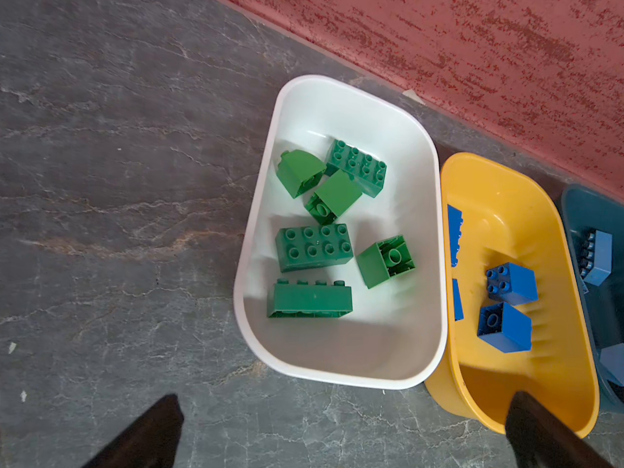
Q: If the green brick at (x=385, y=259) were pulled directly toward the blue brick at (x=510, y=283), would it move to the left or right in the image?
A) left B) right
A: B
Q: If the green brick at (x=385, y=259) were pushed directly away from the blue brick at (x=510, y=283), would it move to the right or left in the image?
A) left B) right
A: A
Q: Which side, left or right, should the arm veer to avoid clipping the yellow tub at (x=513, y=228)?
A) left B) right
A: A
